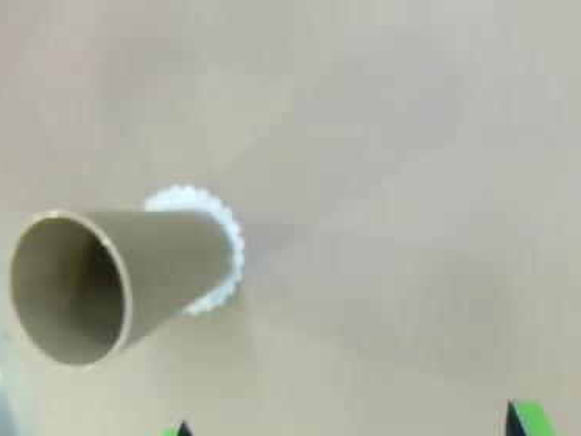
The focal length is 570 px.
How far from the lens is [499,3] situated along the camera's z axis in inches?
13.99

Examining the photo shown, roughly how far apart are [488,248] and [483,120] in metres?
0.088

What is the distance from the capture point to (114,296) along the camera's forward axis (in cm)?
37.4

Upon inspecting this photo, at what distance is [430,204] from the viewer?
383 millimetres

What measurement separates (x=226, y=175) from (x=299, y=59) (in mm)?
101

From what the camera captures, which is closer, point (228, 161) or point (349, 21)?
point (349, 21)

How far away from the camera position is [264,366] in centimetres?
43.0

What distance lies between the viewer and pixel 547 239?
361mm

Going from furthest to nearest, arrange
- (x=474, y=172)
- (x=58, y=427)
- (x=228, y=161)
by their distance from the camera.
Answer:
(x=58, y=427), (x=228, y=161), (x=474, y=172)

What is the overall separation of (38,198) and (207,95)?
189 mm

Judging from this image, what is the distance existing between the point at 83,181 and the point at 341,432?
0.968 ft

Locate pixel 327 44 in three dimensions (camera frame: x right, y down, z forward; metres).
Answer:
(0.026, -0.124, 0.393)

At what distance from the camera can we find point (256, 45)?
40.8cm

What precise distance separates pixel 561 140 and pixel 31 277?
349mm

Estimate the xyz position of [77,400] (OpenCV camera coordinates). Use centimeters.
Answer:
(-20.1, 16.9, 48.8)

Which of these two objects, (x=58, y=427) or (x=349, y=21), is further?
(x=58, y=427)

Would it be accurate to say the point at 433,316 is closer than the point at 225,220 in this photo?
Yes

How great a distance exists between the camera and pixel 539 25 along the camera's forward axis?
0.349 m

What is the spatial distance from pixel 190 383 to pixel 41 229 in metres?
0.208

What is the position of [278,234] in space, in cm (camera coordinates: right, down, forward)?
(-0.9, 1.2, 41.6)

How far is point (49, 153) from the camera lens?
0.471 meters

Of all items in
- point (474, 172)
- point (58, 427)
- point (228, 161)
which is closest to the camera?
point (474, 172)

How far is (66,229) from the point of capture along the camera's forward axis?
315 millimetres
